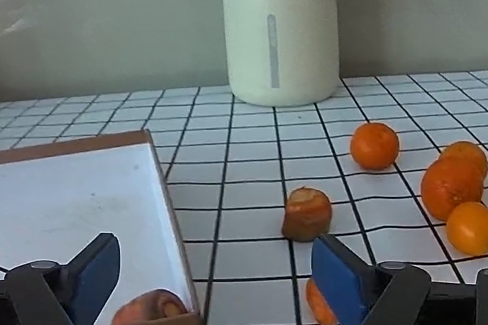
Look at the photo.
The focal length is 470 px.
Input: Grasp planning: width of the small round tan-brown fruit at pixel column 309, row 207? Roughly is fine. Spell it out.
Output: Three centimetres
